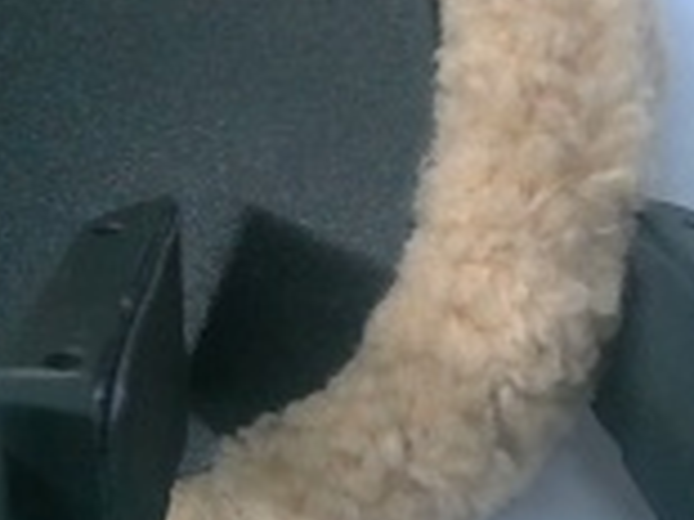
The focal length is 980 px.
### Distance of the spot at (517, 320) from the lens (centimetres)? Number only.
9

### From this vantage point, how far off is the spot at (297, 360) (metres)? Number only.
0.10

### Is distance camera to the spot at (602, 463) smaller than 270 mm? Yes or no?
yes

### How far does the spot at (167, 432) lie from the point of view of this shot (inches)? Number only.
4

